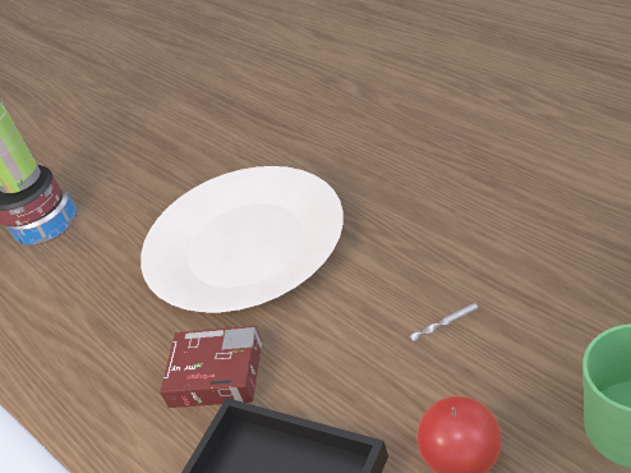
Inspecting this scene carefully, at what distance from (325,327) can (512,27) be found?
1.864 ft

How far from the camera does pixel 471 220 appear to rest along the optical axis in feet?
2.974

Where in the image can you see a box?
[212, 367]

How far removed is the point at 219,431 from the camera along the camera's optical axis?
0.757 meters

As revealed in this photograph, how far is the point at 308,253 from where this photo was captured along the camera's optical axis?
2.984ft

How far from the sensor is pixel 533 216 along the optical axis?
890 mm

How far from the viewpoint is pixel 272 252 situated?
3.063 feet

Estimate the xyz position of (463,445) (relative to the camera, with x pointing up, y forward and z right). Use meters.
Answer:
(-0.160, 0.649, 0.113)

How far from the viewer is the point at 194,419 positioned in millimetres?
793

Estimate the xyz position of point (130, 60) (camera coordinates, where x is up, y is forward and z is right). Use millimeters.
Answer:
(283, 1349, -298)

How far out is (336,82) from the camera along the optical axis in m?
1.166

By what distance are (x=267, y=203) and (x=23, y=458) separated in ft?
2.323

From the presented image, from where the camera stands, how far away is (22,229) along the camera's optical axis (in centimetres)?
102.4
